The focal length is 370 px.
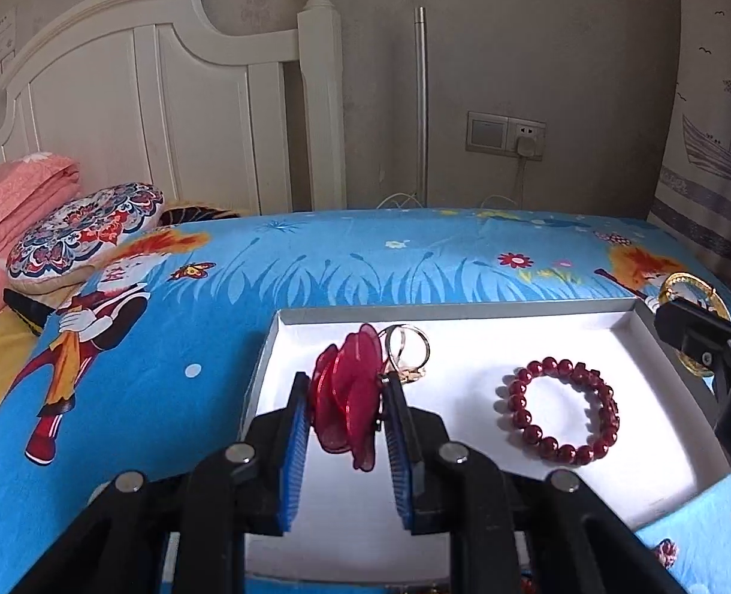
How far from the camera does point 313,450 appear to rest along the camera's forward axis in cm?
18.8

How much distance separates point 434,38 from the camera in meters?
0.61

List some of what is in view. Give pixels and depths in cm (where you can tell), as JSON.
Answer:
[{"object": "red gauzy flower ornament", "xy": [347, 397], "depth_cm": 10.0}, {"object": "blue bedsheet", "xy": [205, 355], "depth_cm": 25.2}, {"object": "dark red bead bracelet", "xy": [559, 412]}, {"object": "ring", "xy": [407, 350]}, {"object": "white tray", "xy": [649, 507]}]

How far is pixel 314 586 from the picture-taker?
12.6cm

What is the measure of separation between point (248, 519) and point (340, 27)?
31.92 inches

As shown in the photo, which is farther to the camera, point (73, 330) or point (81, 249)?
point (81, 249)

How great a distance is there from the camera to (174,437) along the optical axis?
0.629 ft

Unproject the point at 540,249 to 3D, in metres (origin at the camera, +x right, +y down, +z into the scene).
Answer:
(0.202, -0.054, 0.390)

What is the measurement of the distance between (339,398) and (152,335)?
237 mm

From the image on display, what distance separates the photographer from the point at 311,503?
6.39 inches

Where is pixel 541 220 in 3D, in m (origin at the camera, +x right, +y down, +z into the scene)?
(0.243, -0.104, 0.462)

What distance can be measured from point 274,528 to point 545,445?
0.17m

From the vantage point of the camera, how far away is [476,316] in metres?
0.25

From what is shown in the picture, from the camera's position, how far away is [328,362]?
108 mm

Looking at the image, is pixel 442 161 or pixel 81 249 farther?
pixel 442 161

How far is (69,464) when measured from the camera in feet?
0.53

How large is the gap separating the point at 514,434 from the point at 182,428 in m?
0.20

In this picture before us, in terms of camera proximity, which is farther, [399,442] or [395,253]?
[395,253]
